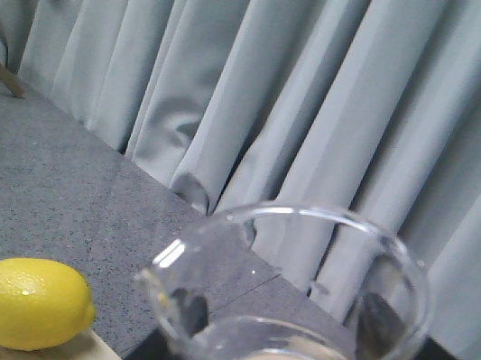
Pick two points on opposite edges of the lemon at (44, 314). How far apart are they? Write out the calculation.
True size ≈ 6.2 cm
Edge pixels: (44, 259), (44, 347)
Size in pixels = 347 − 259 = 88 px
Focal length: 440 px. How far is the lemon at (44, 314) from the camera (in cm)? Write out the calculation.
Depth = focal length × true size ÷ size in pixels = 440 × 6.2 ÷ 88 = 31.0 cm
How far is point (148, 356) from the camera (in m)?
0.08
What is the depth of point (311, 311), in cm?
11.3
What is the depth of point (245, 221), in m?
0.09
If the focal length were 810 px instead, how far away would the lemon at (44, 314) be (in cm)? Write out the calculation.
Depth = focal length × true size ÷ size in pixels = 810 × 6.2 ÷ 88 = 57.1 cm
